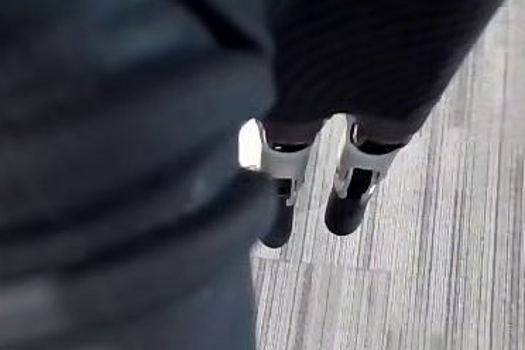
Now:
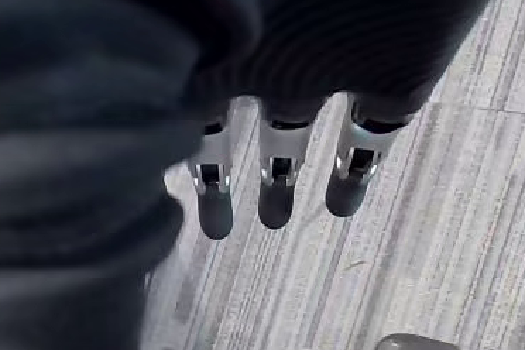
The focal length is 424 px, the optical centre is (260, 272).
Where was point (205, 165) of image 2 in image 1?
on the gripper
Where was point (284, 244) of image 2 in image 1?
out of view
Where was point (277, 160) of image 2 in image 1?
on the gripper
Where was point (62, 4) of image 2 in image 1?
on the gripper
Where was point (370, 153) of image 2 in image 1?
on the gripper
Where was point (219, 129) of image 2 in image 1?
on the gripper
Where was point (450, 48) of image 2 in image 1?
on the gripper
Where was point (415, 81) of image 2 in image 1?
on the gripper
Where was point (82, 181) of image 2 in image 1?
on the gripper
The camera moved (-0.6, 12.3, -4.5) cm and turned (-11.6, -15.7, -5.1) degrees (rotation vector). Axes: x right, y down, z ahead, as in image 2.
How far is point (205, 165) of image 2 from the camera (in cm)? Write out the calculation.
Same point in image 1: it moves with the camera, so can't triangulate
Depth ~ 14.5 cm
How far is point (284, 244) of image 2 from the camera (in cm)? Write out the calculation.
Same point in image 1: out of view, so can't triangulate
Depth ~ 68.1 cm
